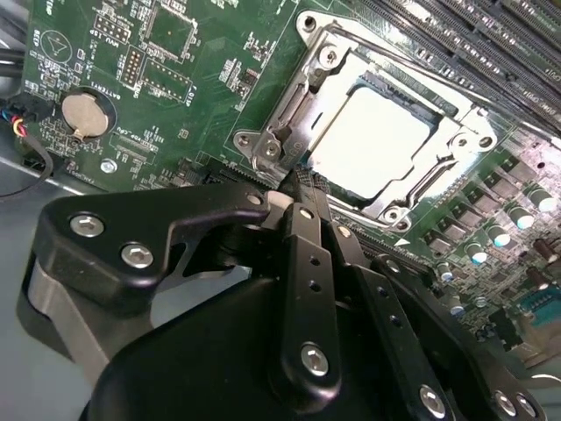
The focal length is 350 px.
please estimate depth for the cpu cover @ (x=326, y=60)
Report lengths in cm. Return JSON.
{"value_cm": 13.3}
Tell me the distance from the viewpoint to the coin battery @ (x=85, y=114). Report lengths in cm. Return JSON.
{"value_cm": 15.0}
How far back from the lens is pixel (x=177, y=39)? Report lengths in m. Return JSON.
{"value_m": 0.137}
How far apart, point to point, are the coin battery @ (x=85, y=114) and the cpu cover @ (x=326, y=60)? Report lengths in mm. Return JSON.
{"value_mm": 105}
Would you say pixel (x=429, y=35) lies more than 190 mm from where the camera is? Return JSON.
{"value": false}
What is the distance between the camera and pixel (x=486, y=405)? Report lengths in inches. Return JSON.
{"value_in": 3.0}
